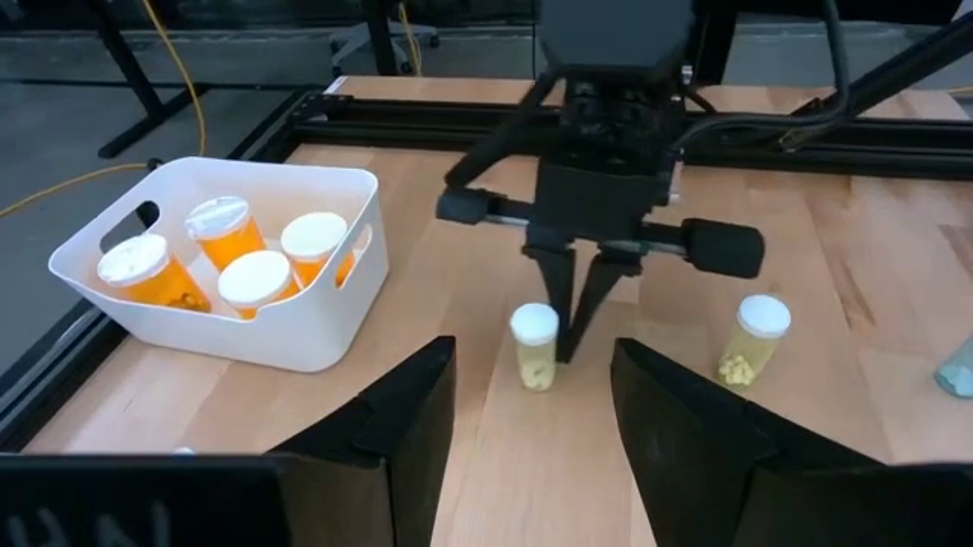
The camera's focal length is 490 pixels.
The white bin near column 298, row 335 is positioned to the gripper's left.
The white bin appears at a camera distance of 0.31 m.
The straight-line distance between the gripper tips and the small pale bottle near column 535, row 316 is 0.17 m.
